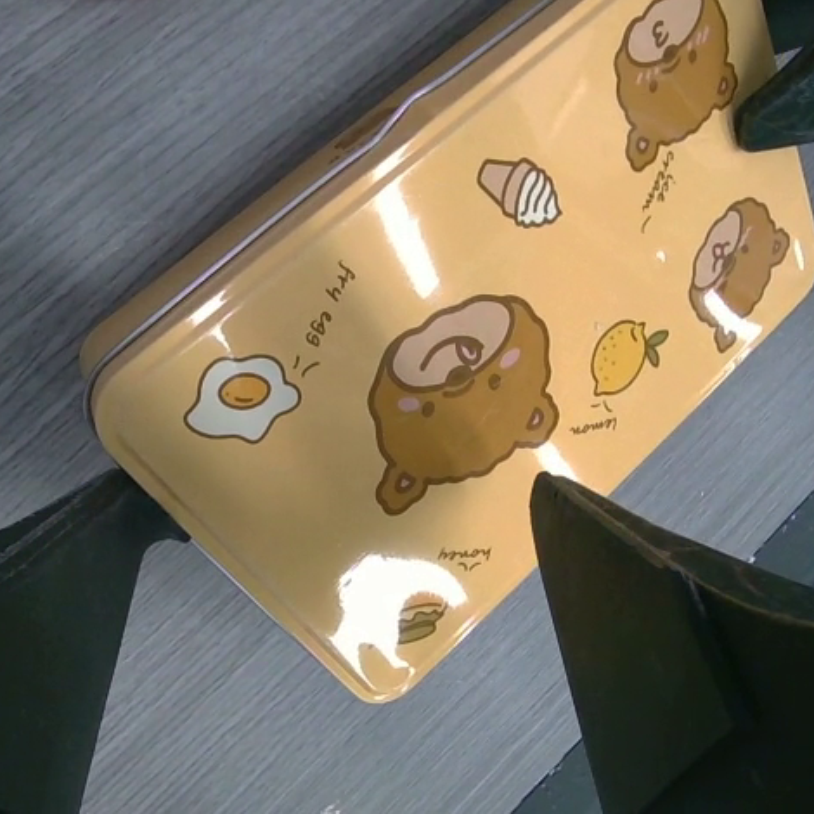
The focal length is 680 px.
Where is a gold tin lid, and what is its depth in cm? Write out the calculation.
Pixel: (518, 272)
Edges: (208, 553), (762, 14)
Size in pixels = sqrt((762 - 208)^2 + (553 - 14)^2) = 773 px
Real size ≈ 18.6 cm
Distance = focal length * real size / size in pixels = 680 * 18.6 / 773 = 16.4 cm
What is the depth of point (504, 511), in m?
0.173
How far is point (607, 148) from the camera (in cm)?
15.8
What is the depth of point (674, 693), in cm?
8.5
